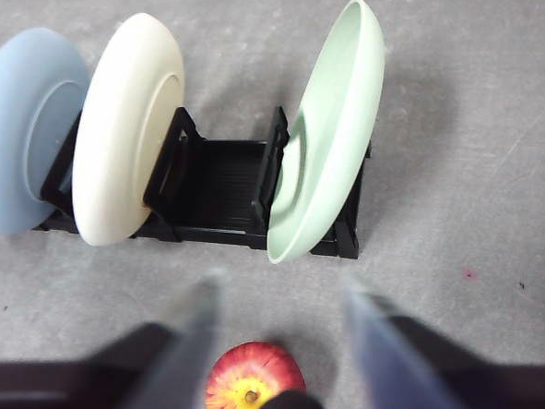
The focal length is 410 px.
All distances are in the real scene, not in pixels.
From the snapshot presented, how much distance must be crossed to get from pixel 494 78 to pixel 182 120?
1.023 ft

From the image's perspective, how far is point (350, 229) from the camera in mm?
331

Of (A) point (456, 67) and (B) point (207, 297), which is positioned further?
(A) point (456, 67)

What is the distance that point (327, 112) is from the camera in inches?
14.85

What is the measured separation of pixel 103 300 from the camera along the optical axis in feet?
1.370

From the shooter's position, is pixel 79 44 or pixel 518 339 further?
pixel 79 44

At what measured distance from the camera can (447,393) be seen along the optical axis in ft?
0.224

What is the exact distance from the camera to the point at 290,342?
34.8 cm

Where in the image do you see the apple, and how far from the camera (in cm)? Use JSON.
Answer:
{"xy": [245, 380], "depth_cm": 28.9}

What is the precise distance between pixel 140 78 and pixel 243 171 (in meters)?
0.169

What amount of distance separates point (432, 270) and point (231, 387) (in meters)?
0.183

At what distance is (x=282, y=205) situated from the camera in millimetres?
391

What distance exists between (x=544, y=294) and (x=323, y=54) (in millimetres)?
264

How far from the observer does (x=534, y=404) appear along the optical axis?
5.3 cm

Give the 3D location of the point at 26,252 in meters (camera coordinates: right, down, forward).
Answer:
(-0.276, 0.054, 0.478)

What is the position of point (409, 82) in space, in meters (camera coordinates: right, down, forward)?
(0.145, -0.129, 0.437)

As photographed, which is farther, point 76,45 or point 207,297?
point 76,45

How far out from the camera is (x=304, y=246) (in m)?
0.266
